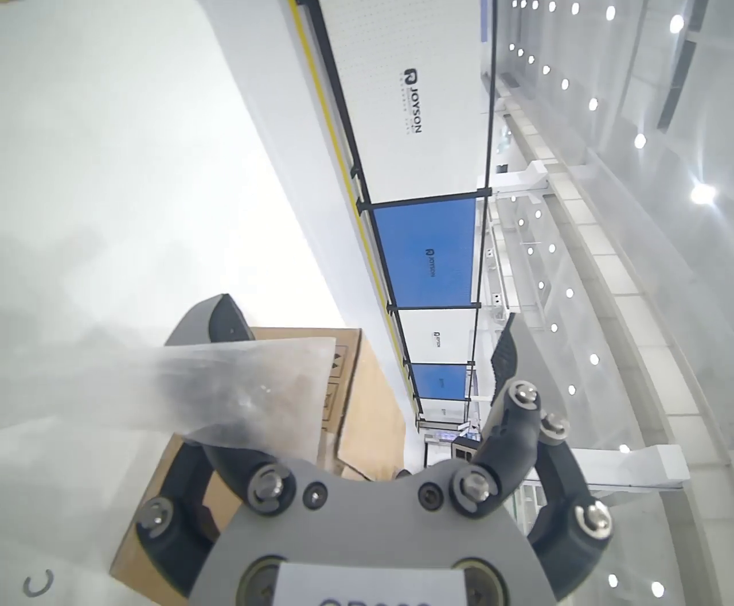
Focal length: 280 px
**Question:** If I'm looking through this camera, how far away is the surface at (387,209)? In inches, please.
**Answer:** 98.3

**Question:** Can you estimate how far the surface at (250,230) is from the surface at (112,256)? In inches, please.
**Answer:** 6.6

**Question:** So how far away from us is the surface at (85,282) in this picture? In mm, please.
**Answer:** 187

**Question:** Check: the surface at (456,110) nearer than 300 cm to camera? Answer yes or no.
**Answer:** yes

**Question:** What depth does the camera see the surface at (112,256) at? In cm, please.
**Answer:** 20.4

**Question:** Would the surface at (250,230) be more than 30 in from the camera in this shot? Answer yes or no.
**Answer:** no

